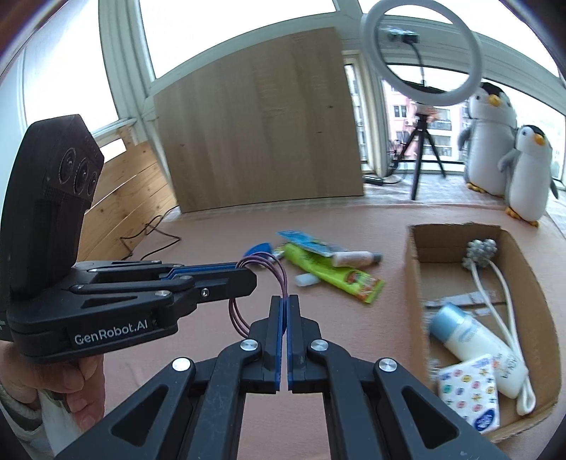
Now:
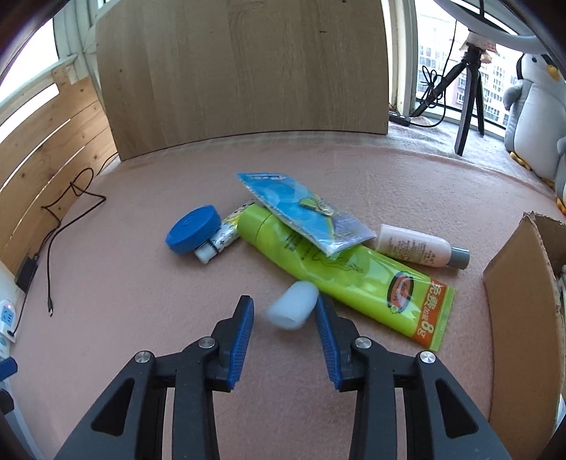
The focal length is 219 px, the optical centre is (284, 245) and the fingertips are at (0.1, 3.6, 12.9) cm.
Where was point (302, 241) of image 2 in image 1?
[311, 256]
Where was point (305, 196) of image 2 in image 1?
[313, 239]
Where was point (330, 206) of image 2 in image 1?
[325, 241]
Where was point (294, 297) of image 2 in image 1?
[304, 276]
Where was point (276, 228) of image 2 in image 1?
[299, 252]
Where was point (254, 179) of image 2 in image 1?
[285, 234]
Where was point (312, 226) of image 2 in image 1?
[317, 248]
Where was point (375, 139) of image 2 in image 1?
[355, 200]
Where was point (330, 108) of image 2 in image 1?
[328, 182]
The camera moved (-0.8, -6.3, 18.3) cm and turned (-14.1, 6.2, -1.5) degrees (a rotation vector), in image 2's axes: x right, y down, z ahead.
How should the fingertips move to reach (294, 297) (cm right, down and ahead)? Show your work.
Same point in image 1: (304, 276)
Lens distortion: small
With the camera's turn undone = (304, 276) rotated by (14.1, -6.2, 1.5) degrees = (280, 222)
Disparity in y = 222 - 297 = -75 px
Pixels from centre = 222 - 245 = -23 px
Depth = (focal length × move down - pixels from centre × move ahead) / disparity = (219 × (-6.3) - (-23) × 18.3) / (-75) = (-1379.7 - (-420.9)) / (-75) = -958.8 / (-75) = 12.8 cm
Right of the camera = (x - centre x) × depth / focal length = (294 - 284) × 12.8 / 219 = 0.6 cm
Down from the camera = (y - centre y) × depth / focal length = (297 - 245) × 12.8 / 219 = 3.0 cm
Offset = (right, down, depth) - fingertips = (0.6, 3.0, 12.8) - (0.1, 3.6, 12.9) = (0.5, -0.6, -0.1) cm
Between the fingers? yes
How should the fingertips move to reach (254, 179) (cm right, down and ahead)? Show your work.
Same point in image 1: (285, 234)
Lens distortion: too large to triangulate
Estimated depth ≈ 17.6 cm
Right of the camera ≈ -2.5 cm
Down from the camera ≈ -5.6 cm
Offset = (right, down, depth) - fingertips = (-2.5, -5.6, 17.6) - (0.1, 3.6, 12.9) = (-2.6, -9.2, 4.7) cm
Between the fingers? no
